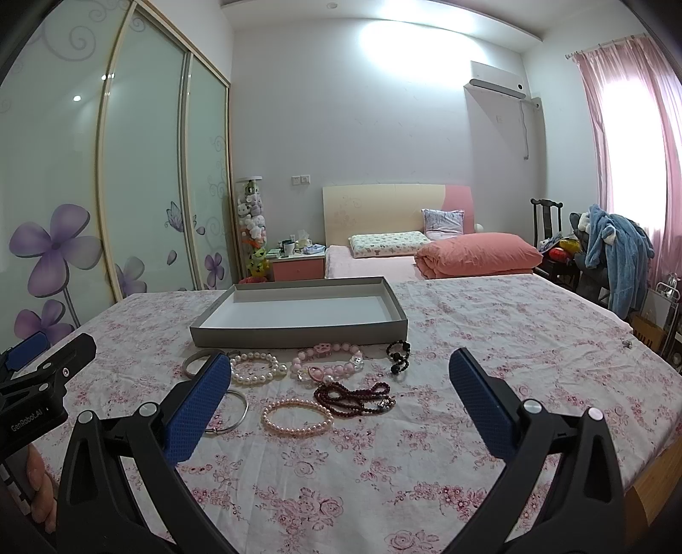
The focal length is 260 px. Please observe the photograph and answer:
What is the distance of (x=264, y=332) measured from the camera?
350 millimetres

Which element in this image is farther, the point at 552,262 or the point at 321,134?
the point at 321,134

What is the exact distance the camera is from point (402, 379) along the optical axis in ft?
0.93

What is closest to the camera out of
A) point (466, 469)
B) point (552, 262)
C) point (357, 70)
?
point (466, 469)

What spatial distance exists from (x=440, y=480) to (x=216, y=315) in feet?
1.44

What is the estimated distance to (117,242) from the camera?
0.89 m

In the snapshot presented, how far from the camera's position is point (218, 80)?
1745 mm

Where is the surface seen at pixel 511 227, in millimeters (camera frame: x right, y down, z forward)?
(1935, -561, 2505)

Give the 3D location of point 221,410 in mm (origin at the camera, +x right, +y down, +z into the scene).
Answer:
(-130, 145, 238)

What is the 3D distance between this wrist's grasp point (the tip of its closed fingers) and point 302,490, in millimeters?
135

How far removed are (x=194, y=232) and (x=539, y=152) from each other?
3.71 meters

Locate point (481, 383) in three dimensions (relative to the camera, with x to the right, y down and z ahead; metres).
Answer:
(0.048, 0.037, 0.076)

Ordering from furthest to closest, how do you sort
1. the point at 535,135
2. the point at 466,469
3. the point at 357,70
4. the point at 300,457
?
the point at 535,135, the point at 357,70, the point at 300,457, the point at 466,469

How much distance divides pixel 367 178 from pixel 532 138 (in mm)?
2189

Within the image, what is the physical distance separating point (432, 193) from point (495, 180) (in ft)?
2.73

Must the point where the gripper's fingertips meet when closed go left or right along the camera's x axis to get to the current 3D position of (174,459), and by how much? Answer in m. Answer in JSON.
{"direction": "left", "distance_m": 0.051}

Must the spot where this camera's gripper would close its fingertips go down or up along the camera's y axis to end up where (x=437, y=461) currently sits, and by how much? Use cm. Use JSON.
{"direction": "down", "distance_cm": 11.8}

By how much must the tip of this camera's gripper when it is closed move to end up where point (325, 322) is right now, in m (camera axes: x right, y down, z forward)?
(-0.026, 0.040, 0.305)

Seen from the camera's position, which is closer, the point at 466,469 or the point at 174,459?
the point at 174,459

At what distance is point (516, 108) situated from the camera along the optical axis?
2.12 m

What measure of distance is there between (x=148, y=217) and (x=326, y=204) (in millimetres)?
1562

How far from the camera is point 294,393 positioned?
0.27 m

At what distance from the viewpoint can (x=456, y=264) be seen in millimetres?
1270

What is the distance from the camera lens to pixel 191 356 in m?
0.34

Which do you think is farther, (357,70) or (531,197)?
(531,197)

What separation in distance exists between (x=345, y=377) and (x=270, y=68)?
2884mm

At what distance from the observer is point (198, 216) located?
169.7 cm
